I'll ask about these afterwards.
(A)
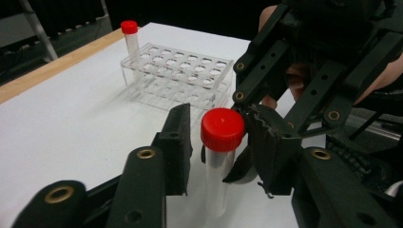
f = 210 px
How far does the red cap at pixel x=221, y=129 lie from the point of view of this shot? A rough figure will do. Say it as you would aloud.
Ninety-six millimetres.
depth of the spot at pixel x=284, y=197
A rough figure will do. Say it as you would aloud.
Two hundred thirty-one millimetres.
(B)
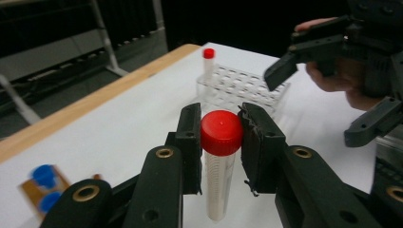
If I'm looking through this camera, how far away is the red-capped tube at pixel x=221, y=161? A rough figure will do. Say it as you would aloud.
Ninety-five millimetres.
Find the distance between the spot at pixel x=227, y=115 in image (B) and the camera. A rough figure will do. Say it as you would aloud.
Ninety-eight millimetres.
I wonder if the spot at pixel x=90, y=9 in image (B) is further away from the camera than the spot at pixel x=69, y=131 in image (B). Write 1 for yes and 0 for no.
1
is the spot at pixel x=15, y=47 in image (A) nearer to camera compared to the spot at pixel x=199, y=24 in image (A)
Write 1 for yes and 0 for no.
0
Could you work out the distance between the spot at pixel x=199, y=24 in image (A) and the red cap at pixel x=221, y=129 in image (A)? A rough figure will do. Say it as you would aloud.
One thousand fourteen millimetres.
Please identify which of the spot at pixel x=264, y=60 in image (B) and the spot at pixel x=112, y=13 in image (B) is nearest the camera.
The spot at pixel x=264, y=60 in image (B).
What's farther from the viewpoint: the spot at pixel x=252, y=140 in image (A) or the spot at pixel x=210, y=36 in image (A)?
The spot at pixel x=210, y=36 in image (A).
